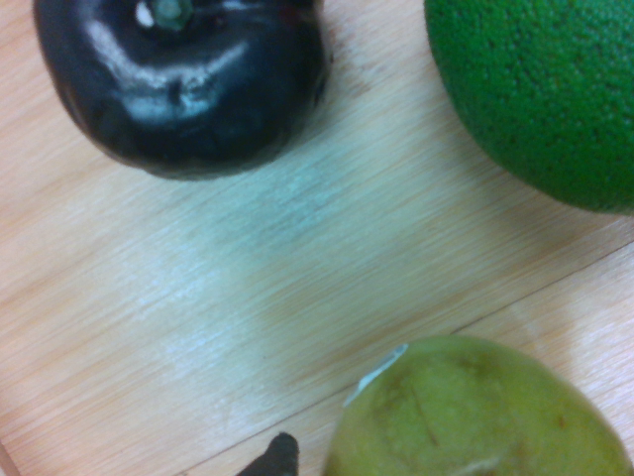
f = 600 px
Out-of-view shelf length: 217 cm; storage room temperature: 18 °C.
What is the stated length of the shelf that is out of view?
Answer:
217 cm
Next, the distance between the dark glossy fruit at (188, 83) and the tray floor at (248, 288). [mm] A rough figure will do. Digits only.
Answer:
62
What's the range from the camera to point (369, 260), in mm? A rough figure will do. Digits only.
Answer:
153
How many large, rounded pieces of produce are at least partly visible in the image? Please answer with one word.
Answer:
Three
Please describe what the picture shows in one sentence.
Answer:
The picture shows a glossy, nearly black round item, a bright green item with dimpled skin, and a yellowish-green fruit-like item on a light wooden surface, with a small black object at the bottom edge.
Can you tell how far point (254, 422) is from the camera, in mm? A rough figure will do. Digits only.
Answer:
158
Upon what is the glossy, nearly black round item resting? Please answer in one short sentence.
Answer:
The glossy, nearly black round item is resting on a light wooden surface.
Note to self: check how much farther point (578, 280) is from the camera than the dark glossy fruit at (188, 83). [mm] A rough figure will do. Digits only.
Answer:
43
